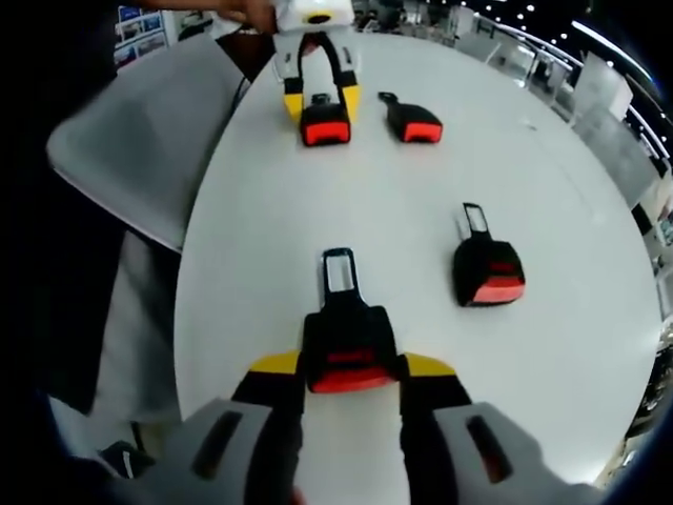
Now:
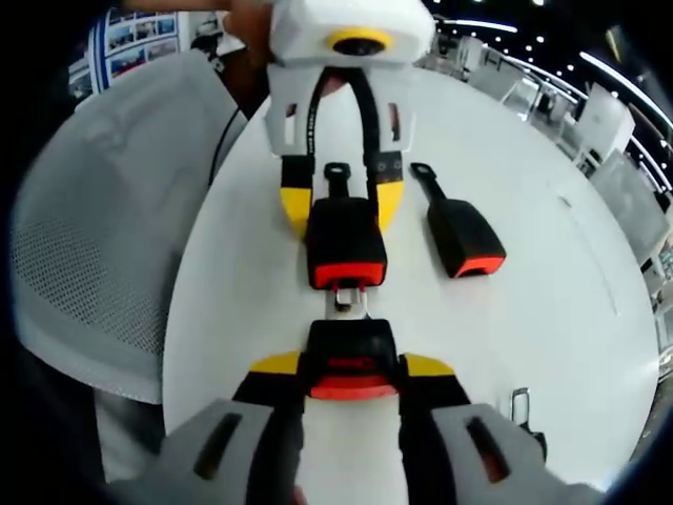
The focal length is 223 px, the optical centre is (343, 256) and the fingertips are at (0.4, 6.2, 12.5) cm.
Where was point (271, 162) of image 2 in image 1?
[278, 87]
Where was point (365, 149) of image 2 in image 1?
[333, 76]
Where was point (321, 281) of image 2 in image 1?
[310, 140]
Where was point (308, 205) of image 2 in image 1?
[301, 105]
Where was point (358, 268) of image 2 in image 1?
[333, 128]
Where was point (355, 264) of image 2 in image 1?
[330, 127]
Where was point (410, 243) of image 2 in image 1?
[375, 133]
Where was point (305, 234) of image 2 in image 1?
[300, 123]
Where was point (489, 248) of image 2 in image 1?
[428, 121]
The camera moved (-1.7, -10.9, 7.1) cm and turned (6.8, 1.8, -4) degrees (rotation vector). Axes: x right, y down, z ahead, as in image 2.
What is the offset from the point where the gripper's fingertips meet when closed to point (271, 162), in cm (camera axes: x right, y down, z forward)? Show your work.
Same point in image 1: (278, 87)
Lens distortion: too large to triangulate
Depth by eye ≈ 23.9 cm
Right of the camera ≈ -8.5 cm
Down from the camera ≈ -11.3 cm
Offset = (right, down, depth) - fingertips = (-8.5, -11.3, 23.9) - (0.4, 6.2, 12.5) = (-8.9, -17.5, 11.4) cm
Between the fingers? no
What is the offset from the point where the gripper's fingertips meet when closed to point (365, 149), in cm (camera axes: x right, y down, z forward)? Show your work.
Same point in image 1: (333, 76)
Lens distortion: too large to triangulate
Depth by eye ≈ 14.1 cm
Right of the camera ≈ 1.5 cm
Down from the camera ≈ -7.4 cm
Offset = (right, down, depth) - fingertips = (1.5, -7.4, 14.1) - (0.4, 6.2, 12.5) = (1.1, -13.6, 1.6) cm
Between the fingers? no
